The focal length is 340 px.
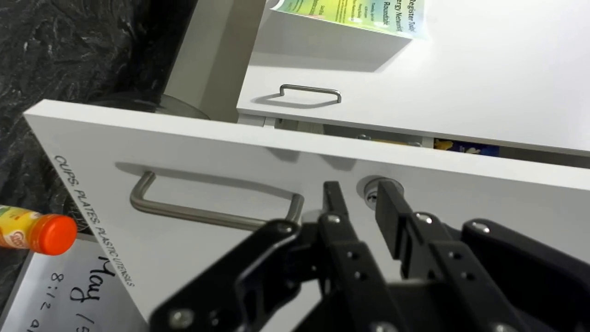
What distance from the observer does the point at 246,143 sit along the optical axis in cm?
19.0

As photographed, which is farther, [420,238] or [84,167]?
[84,167]

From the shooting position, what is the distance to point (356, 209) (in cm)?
20.5

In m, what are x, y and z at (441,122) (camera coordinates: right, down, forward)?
(0.241, -0.074, 0.565)

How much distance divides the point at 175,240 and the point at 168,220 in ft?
0.082

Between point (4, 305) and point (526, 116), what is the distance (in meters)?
1.074

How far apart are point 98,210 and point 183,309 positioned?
0.217 m

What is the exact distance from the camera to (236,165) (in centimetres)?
20.2

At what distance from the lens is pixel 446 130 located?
0.561 metres

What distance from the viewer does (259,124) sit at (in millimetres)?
612

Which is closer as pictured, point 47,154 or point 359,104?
point 47,154

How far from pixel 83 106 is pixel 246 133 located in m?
0.111

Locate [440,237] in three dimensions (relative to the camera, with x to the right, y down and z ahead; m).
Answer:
(0.049, 0.024, 0.115)

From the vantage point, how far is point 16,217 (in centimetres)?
62.3

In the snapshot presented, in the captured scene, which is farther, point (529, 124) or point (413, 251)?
point (529, 124)

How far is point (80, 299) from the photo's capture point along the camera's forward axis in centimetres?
76.3

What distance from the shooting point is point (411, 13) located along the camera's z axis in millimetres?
637

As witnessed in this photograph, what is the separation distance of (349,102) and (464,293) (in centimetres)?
52.9

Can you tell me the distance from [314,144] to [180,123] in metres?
0.081

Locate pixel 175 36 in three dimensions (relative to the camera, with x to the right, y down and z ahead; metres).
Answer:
(-0.389, -0.415, 1.080)

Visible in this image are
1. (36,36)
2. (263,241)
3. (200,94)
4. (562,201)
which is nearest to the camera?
(263,241)

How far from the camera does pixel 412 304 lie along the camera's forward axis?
0.087 m

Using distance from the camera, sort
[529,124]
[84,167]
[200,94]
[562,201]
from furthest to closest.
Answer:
[200,94] > [529,124] > [84,167] > [562,201]
